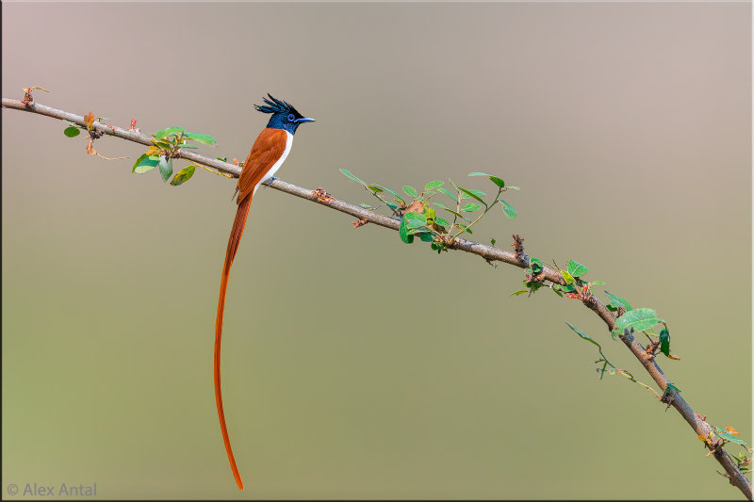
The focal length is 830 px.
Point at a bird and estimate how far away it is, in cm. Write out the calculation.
Pixel: (245, 189)
Edges: (239, 489), (276, 99)
Apparent span = sqrt((276 - 239)^2 + (489 - 99)^2) = 392 px
Real span: about 43.1 cm
Depth = focal length * real span / apparent span = 830 * 43.1 / 392 = 91.3 cm
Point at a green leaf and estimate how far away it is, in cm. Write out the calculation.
Pixel: (636, 321)
Edges: (613, 328), (656, 315)
Apparent span = sqrt((656 - 613)^2 + (328 - 315)^2) = 45 px
Real span: about 4.0 cm
Depth = focal length * real span / apparent span = 830 * 4.0 / 45 = 73.8 cm
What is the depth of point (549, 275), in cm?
80.2
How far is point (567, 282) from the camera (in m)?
0.792
